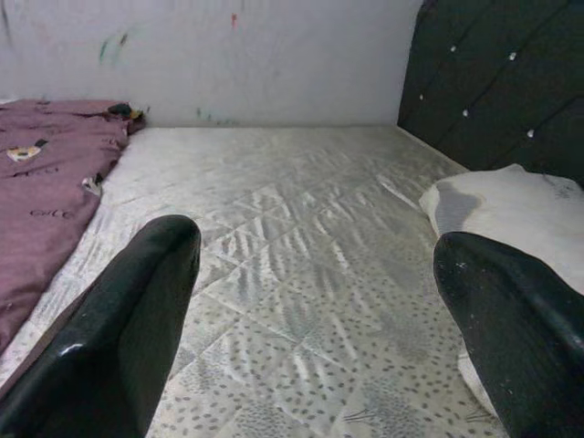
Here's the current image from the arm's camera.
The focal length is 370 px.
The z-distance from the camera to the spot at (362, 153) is 131 cm.
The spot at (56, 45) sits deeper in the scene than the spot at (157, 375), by 119 cm.
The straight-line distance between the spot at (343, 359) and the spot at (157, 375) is 49 cm.
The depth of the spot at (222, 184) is 101 cm.
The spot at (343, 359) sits 53 cm from the camera.
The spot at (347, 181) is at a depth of 109 cm.
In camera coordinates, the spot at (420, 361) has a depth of 53 cm.
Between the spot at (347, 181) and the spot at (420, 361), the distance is 65 cm.
